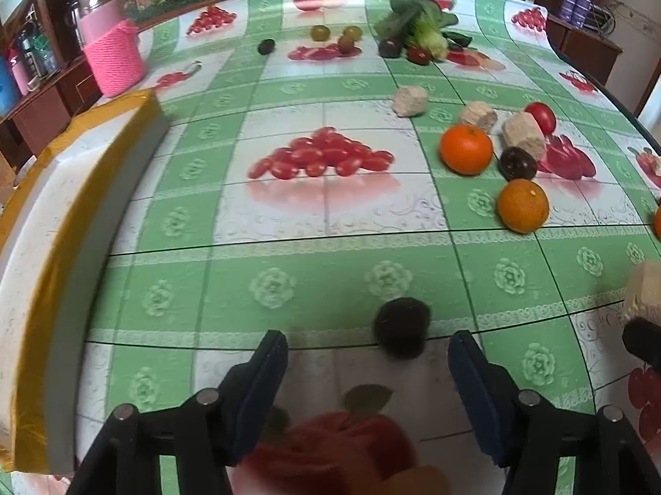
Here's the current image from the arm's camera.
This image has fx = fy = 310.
**Question:** What's the depth to the small dark round fruit at pixel (400,325)?
**Answer:** 11.9 cm.

**Question:** How wide does the hand have to open to take the small dark round fruit at pixel (400,325)?
**Answer:** 2.2 cm.

